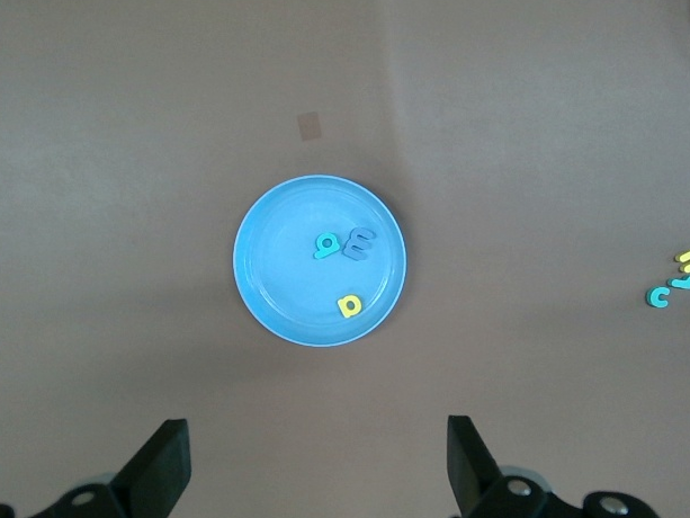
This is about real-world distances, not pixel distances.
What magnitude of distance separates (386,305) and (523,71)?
0.308m

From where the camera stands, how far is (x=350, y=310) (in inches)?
20.51

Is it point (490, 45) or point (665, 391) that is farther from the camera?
point (665, 391)

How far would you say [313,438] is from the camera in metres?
0.555

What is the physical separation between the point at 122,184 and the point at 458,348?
0.451 metres

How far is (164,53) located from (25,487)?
583 millimetres

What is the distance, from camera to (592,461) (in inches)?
21.60

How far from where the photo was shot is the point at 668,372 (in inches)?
20.87

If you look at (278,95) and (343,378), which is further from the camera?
(343,378)

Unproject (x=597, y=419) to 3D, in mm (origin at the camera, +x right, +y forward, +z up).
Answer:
(317, 541, -202)

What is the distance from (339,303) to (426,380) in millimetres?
146

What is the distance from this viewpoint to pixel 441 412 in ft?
1.790

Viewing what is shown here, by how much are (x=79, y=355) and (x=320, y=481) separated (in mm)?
347

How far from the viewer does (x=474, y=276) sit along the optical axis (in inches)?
20.53

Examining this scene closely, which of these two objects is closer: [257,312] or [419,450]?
[257,312]

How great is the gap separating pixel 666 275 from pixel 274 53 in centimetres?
53.0

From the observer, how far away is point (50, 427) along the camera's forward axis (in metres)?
0.562

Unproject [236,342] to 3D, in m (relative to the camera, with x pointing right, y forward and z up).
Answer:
(-0.134, 0.540, -0.104)

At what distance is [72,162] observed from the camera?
0.516 m

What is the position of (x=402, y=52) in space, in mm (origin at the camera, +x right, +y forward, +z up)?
(65, 489, 232)

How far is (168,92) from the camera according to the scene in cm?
50.2
